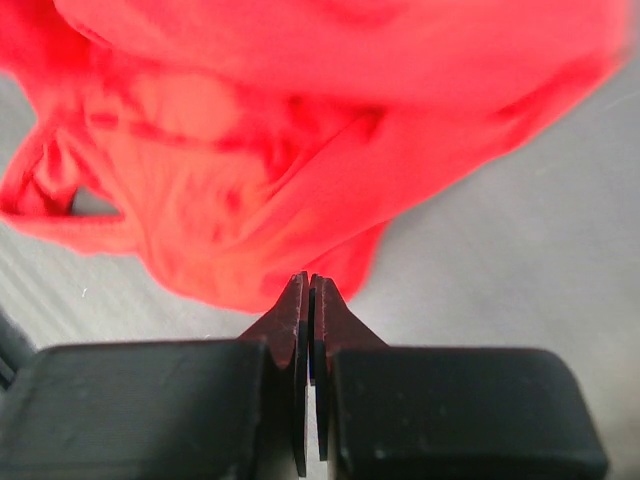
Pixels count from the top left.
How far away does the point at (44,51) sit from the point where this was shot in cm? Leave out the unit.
23.6
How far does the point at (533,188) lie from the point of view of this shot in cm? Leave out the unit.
26.6
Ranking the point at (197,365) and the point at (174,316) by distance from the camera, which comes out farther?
point at (174,316)
